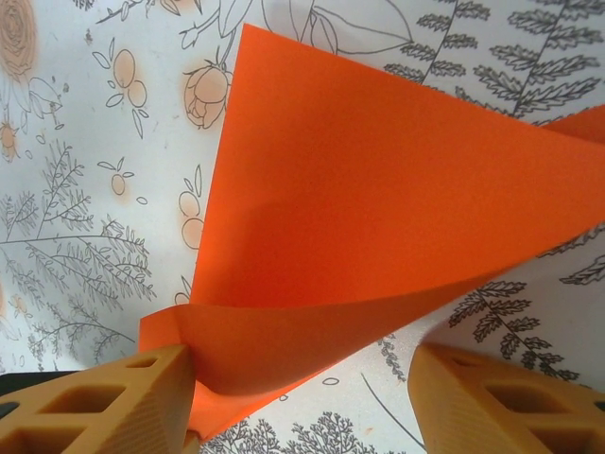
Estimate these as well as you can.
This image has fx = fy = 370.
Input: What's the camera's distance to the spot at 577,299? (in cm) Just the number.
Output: 7.1
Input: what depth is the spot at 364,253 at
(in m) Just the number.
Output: 0.089
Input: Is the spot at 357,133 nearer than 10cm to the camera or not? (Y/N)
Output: Y.
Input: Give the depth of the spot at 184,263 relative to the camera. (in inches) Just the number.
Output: 5.2
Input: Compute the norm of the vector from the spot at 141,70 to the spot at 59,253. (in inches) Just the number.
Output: 4.4
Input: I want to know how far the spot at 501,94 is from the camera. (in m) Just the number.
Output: 0.070
